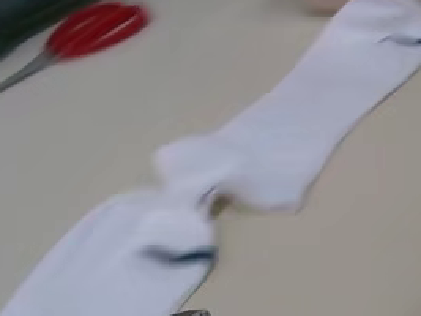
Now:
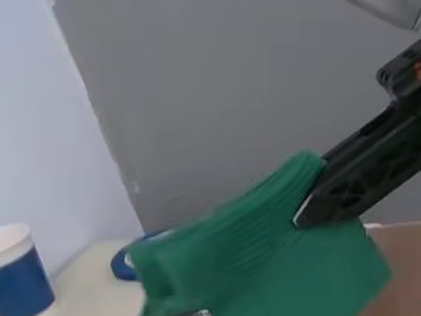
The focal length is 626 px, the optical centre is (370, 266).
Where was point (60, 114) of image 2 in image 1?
out of view
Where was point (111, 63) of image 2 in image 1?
out of view
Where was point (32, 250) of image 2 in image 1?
out of view
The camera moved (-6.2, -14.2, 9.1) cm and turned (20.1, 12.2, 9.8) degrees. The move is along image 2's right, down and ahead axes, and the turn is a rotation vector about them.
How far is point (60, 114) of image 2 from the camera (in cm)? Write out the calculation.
Same point in image 1: out of view, so can't triangulate
Depth by eye ~ 77.8 cm
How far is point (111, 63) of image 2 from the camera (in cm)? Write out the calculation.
Same point in image 1: out of view, so can't triangulate
Depth by eye ~ 79.1 cm
